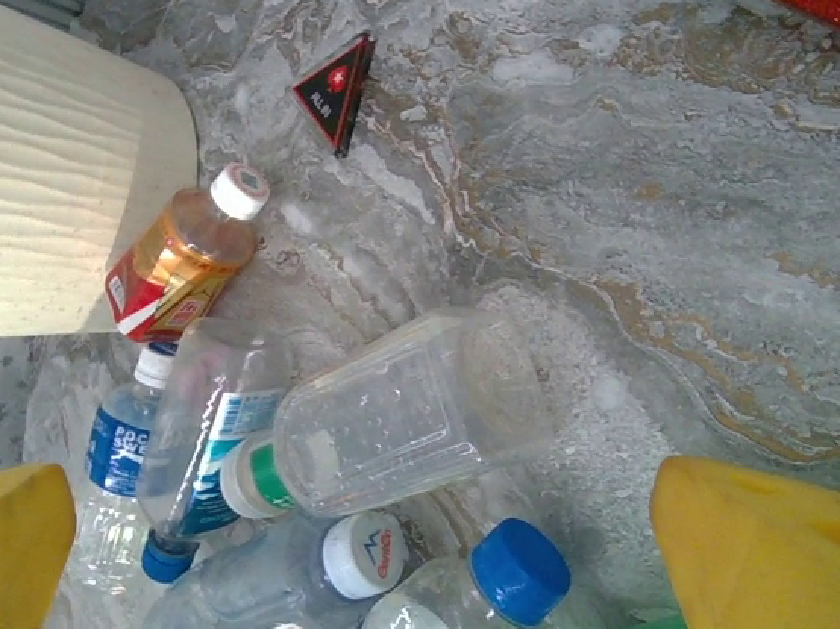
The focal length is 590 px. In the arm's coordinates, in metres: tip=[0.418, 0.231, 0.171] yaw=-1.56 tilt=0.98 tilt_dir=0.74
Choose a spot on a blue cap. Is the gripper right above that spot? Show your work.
Blue cap: at (522, 575)
Going straight down, the gripper lands at: (678, 437)
Offset right in the image ≈ -0.042 m
Offset up in the image ≈ -0.043 m
Image right, in the arm's axes = (cos(yaw), sin(yaw)) = (cos(-1.56), sin(-1.56)) = (0.011, -1.000)
Image up, in the arm's axes = (-sin(yaw), cos(yaw)) = (1.000, 0.011)
Move = offset right × image right + offset up × image up = -0.042 × (0.011, -1.000) + (-0.043) × (1.000, 0.011) = (-0.043, 0.042) m
Target = tip + move = (0.418, 0.231) + (-0.043, 0.042) = (0.375, 0.273) m
Length of the move = √((-0.043)² + 0.042²) = 0.060 m
Lined up (within 0.02 m)? 0.060 ≥ 0.02, so no
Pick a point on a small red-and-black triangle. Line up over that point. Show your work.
Small red-and-black triangle: at (329, 94)
Going straight down, the gripper lands at: (678, 437)
Offset right in the image ≈ -0.152 m
Offset up in the image ≈ 0.180 m
Image right, in the arm's axes = (cos(yaw), sin(yaw)) = (cos(-1.56), sin(-1.56)) = (0.011, -1.000)
Image up, in the arm's axes = (-sin(yaw), cos(yaw)) = (1.000, 0.011)
Move = offset right × image right + offset up × image up = -0.152 × (0.011, -1.000) + 0.180 × (1.000, 0.011) = (0.178, 0.154) m
Target = tip + move = (0.418, 0.231) + (0.178, 0.154) = (0.596, 0.385) m
Length of the move = √(0.178² + 0.154²) = 0.235 m
Lined up already (within 0.02 m)? 0.235 ≥ 0.02, so no
